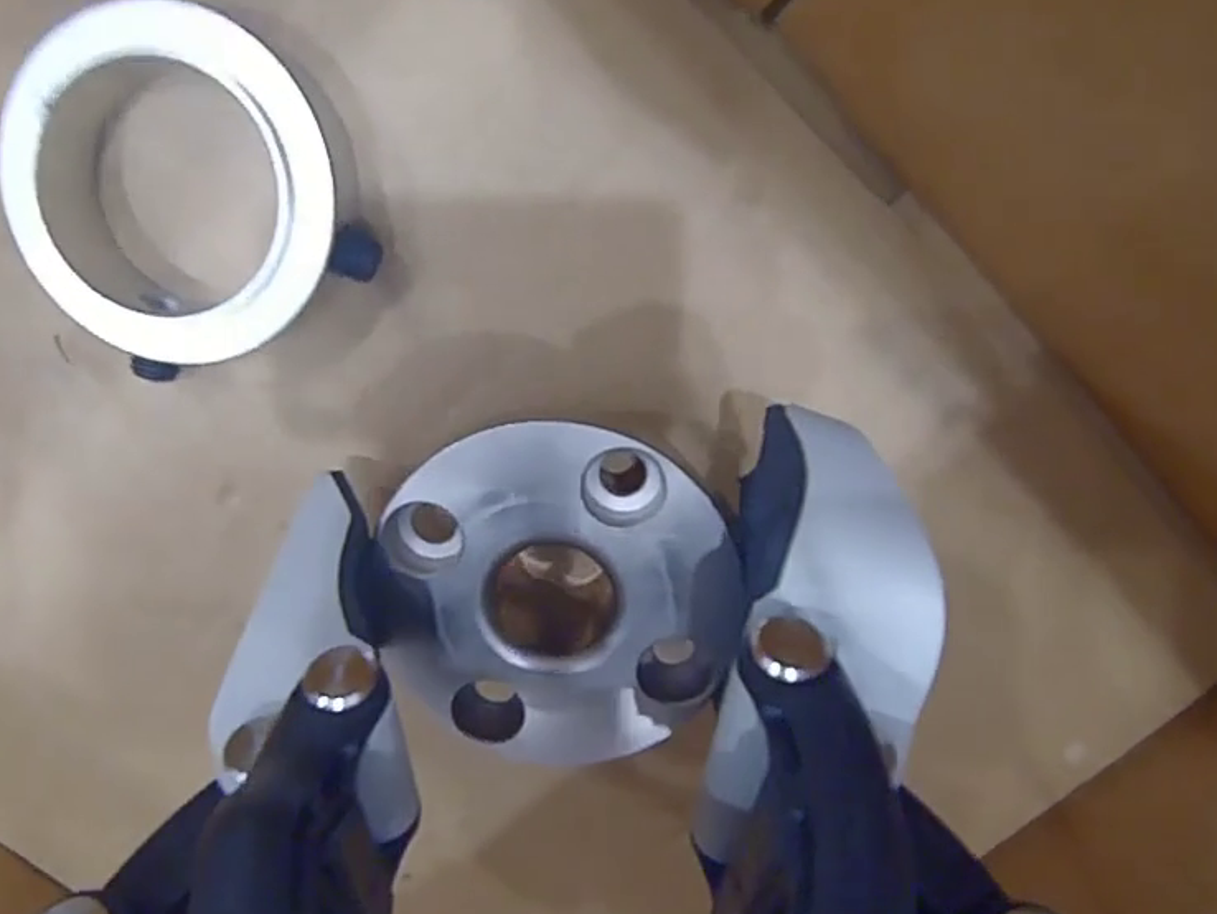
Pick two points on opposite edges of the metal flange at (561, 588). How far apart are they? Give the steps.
Real span ≈ 5.1 cm
Edge pixels: (555, 422), (569, 765)
Span in the image = √((569 − 555)² + (765 − 422)²) = 343 px
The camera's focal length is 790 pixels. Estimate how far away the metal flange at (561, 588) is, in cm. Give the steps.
Depth = focal length × real span / span in the image = 790 × 5.1 / 343 = 11.7 cm
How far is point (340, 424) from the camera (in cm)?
13.2
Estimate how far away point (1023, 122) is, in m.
0.083
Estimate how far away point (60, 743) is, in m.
0.155
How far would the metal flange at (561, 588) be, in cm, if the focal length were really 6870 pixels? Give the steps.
Depth = focal length × real span / span in the image = 6870 × 5.1 / 343 = 102.1 cm
